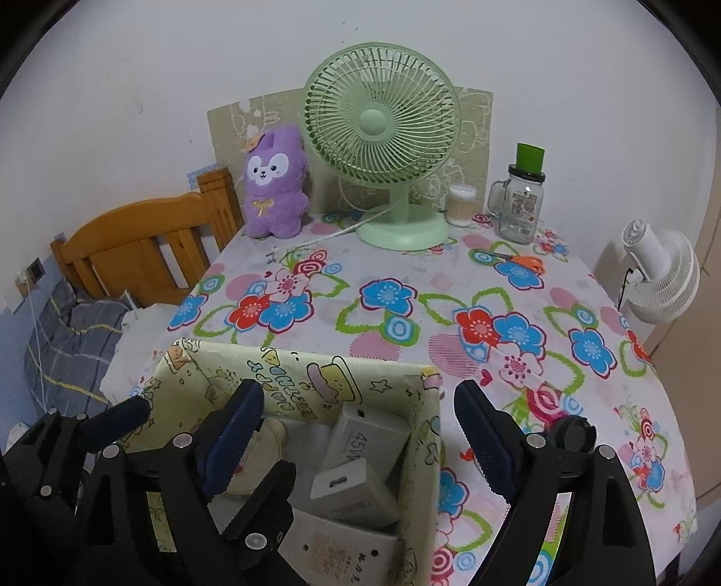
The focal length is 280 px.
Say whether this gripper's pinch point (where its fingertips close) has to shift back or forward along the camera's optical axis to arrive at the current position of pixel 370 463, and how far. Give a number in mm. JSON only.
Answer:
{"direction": "forward", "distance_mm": 32}

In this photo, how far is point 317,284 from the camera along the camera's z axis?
0.390 metres

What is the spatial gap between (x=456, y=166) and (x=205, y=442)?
1.988 feet

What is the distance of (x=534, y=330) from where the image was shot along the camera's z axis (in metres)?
0.295

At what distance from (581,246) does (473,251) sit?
0.456 m

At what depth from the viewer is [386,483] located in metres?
0.169

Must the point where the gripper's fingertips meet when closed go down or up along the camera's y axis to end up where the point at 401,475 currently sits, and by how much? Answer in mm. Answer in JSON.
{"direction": "down", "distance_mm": 77}

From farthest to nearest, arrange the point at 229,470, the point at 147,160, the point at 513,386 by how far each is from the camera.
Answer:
the point at 147,160 → the point at 513,386 → the point at 229,470

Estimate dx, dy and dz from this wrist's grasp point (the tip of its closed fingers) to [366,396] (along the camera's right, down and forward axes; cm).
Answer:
(0.4, 2.1, 4.9)

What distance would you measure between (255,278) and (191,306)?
0.112 m

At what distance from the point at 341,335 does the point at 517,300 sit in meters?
0.242

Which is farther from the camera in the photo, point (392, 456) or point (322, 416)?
point (322, 416)

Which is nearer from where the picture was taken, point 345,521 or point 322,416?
point 345,521

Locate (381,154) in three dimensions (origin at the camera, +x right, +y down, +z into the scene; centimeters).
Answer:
(3.0, -19.8, 31.5)

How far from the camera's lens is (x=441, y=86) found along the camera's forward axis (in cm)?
24.3

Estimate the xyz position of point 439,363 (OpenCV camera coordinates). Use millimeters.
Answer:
(83, 56, 274)

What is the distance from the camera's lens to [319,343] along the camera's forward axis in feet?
1.006

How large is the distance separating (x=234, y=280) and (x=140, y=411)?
1.052 ft

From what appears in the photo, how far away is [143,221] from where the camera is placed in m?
0.551

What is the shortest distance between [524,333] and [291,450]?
0.935 feet

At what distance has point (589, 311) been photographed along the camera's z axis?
30.8cm

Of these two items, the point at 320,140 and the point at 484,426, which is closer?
the point at 484,426

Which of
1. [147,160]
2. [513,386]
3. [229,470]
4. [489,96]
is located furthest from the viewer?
[147,160]

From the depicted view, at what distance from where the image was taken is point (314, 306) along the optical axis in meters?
0.355

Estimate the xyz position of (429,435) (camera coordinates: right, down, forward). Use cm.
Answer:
(3.6, 6.4, 12.6)

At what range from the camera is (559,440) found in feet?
0.571

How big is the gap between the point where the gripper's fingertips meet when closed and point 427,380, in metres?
0.046
